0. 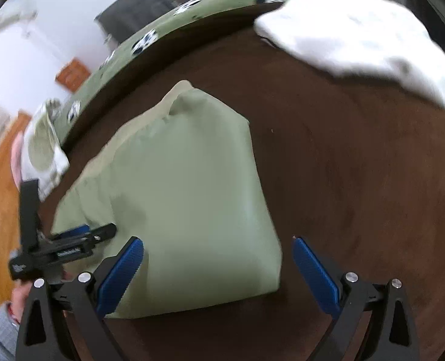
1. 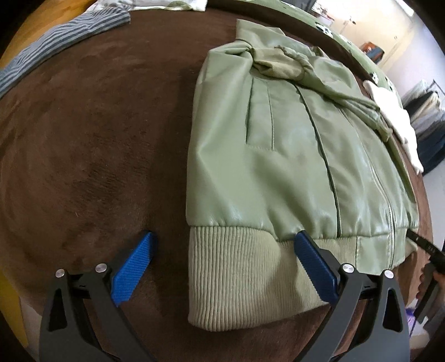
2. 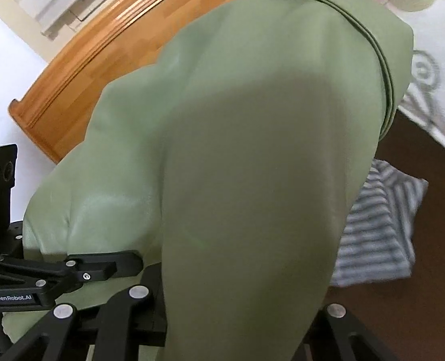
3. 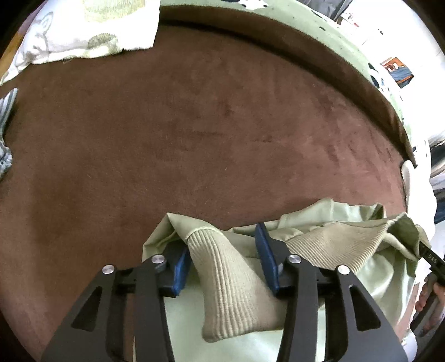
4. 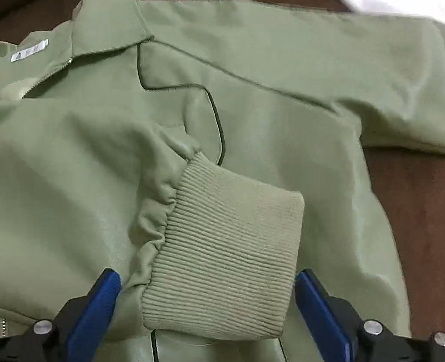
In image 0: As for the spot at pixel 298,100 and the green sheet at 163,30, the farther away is the green sheet at 163,30.
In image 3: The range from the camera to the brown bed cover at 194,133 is 6.8 in.
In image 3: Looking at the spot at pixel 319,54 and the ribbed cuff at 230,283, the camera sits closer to the ribbed cuff at 230,283.
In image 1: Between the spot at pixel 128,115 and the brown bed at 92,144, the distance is 1.7 in.
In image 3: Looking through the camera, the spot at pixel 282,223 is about 6.5 in away.
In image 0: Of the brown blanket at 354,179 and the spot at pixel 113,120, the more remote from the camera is the spot at pixel 113,120.
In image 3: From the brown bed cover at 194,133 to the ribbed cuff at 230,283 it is 5.8 in.
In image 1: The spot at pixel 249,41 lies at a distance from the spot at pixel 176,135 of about 10.3 in.
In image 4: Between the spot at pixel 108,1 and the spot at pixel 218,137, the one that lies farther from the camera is the spot at pixel 108,1.
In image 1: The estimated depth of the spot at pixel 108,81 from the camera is 5.7 in.
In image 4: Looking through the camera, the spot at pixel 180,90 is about 8.1 in away.
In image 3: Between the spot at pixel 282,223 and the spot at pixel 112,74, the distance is 11.5 in.
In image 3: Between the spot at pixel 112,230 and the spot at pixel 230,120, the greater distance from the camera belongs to the spot at pixel 230,120.
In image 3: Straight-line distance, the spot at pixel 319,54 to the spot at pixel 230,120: 11.6 in.
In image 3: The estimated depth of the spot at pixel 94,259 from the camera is 4.3 in.
